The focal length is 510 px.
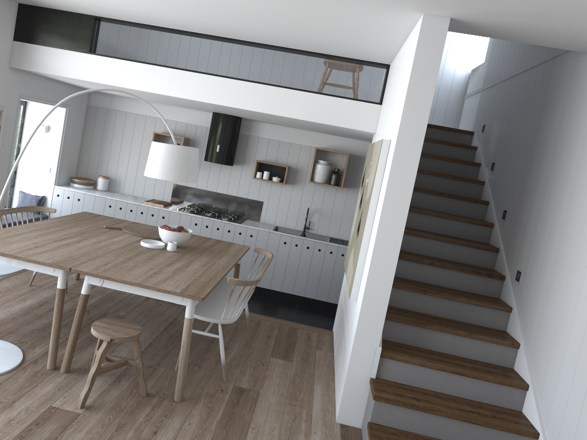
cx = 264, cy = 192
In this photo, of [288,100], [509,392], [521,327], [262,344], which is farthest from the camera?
[288,100]

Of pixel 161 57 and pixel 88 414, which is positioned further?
pixel 161 57

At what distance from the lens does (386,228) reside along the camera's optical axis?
3.43 meters

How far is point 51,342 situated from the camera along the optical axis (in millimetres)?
3527

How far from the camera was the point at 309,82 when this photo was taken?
17.2 ft

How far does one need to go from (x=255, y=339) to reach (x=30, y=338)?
1.96m

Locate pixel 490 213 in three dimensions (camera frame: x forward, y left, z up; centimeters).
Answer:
(483, -216, -20)

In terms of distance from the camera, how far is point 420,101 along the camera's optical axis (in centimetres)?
335

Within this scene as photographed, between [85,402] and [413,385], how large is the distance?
2.17m

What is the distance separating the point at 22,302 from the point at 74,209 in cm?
251

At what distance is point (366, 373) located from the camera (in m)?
3.51

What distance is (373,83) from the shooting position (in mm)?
5171

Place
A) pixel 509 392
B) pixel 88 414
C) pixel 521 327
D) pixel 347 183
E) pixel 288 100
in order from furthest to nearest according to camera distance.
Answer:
pixel 347 183 → pixel 288 100 → pixel 521 327 → pixel 509 392 → pixel 88 414

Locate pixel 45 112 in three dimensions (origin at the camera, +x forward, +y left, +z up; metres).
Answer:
(6.96, 3.01, 1.11)

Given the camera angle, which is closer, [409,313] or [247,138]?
[409,313]

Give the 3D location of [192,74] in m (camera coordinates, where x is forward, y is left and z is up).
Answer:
(5.32, 0.75, 1.25)

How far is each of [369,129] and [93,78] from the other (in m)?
2.98

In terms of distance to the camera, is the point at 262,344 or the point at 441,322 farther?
the point at 262,344

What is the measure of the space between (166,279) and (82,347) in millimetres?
1009

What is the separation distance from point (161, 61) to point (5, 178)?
7.63 feet

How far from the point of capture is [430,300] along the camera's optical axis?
3.98 m

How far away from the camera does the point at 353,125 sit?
5.15 m

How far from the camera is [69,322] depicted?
4.38 m
